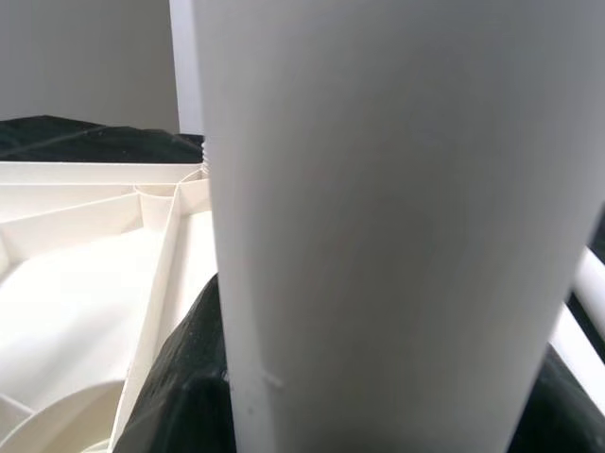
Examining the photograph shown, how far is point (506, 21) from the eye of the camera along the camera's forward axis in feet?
0.132

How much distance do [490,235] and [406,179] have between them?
14 mm

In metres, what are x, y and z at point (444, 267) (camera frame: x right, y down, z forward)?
(0.018, 0.006, 0.050)

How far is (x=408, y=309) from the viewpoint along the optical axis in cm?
5.2

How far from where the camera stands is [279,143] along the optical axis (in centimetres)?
4.9

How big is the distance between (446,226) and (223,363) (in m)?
0.041

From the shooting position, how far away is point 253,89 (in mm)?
49

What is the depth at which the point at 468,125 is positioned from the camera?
0.044m

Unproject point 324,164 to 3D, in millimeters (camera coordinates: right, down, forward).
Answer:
(3, -7, 47)

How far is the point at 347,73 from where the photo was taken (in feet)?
0.142

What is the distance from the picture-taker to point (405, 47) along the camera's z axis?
0.041 metres

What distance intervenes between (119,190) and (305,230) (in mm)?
352

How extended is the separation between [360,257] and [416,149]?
0.050ft

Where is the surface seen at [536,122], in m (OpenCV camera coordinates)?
(0.028, -0.012, 0.045)

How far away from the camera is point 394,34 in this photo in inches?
1.62

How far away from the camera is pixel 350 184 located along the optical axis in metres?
0.047
